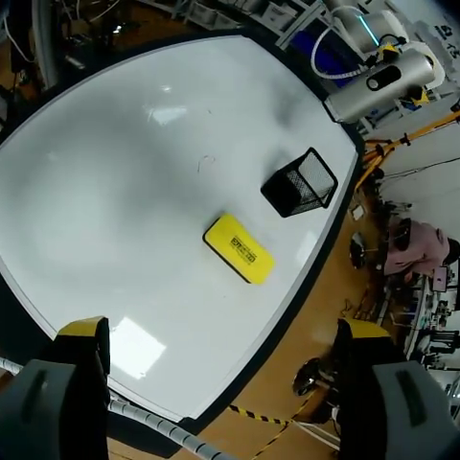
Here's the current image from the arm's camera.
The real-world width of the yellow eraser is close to 0.051 m.
